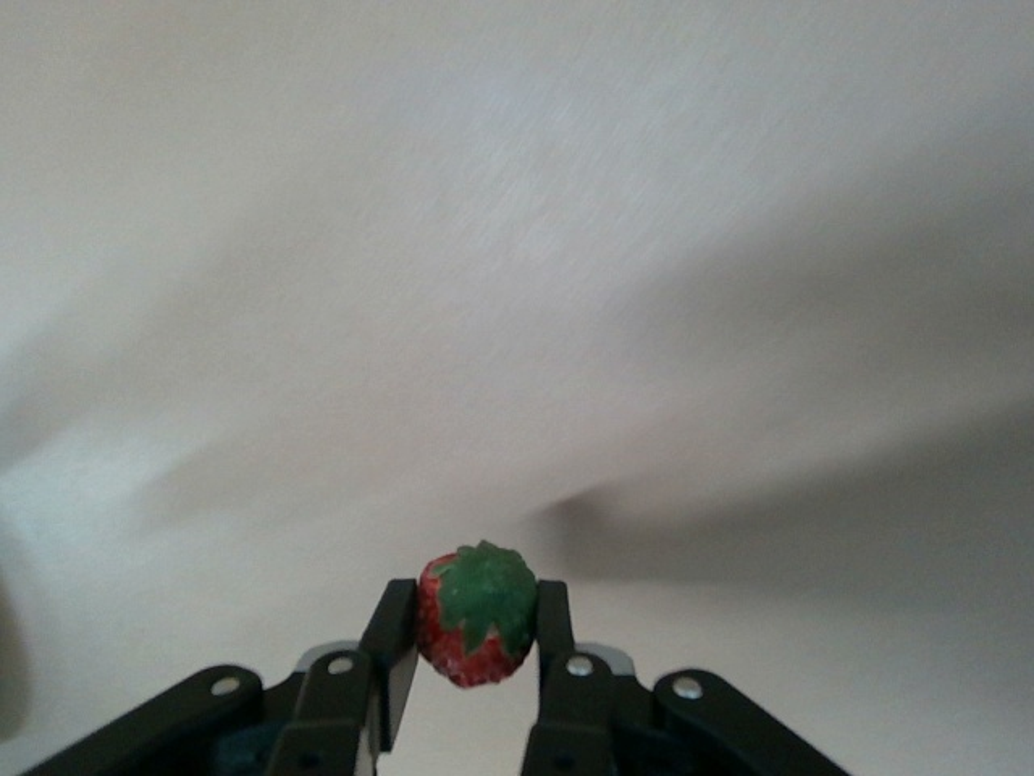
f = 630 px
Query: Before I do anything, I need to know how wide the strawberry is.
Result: 2.7cm, roughly.
